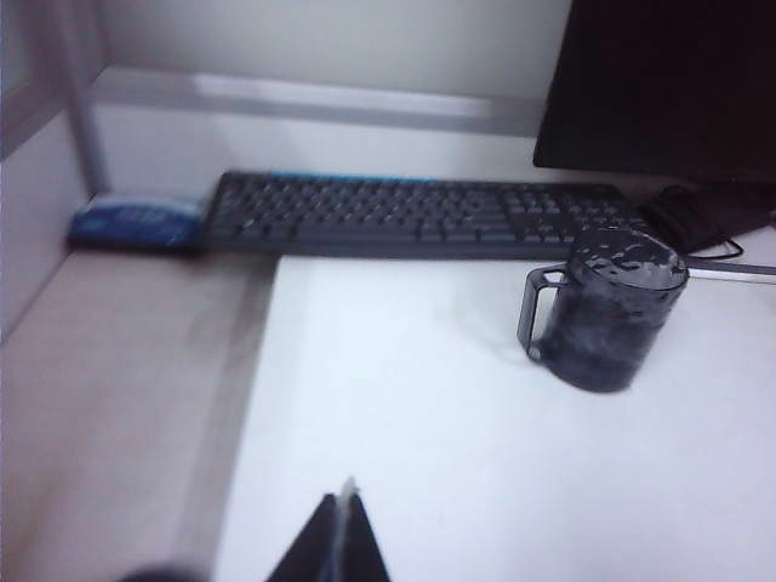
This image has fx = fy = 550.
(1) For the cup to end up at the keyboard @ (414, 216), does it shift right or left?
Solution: Left.
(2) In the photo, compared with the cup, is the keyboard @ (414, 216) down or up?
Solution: Up.
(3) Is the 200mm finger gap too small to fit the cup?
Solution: Nope.
